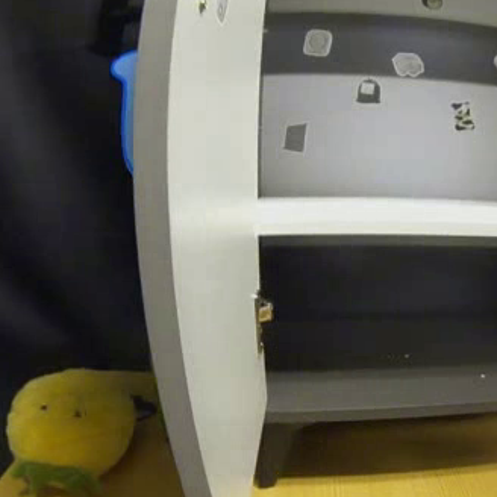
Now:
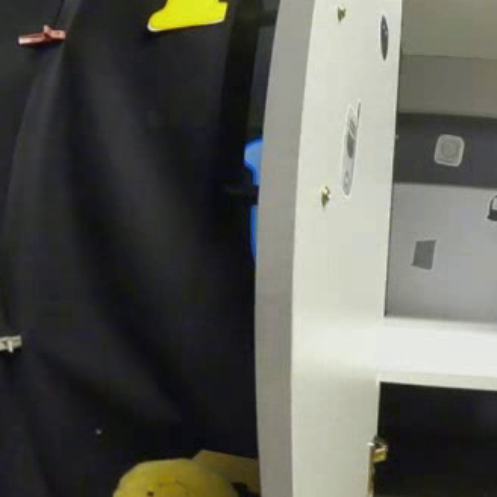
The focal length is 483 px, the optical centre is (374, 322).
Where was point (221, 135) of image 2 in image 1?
[94, 55]
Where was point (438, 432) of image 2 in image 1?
[323, 305]
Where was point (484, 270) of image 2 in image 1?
[354, 148]
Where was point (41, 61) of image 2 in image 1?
out of view
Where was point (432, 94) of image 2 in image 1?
out of view
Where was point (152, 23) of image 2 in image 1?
out of view
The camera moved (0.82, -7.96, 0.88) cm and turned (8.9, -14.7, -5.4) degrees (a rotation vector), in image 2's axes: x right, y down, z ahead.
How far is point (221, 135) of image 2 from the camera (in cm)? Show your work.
In image 1: (94, 55)
Lens distortion: too large to triangulate
Depth by eye ≈ 75.7 cm
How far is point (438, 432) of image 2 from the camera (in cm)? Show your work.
In image 1: (323, 305)
Lens distortion: too large to triangulate
Depth by eye ≈ 68.6 cm
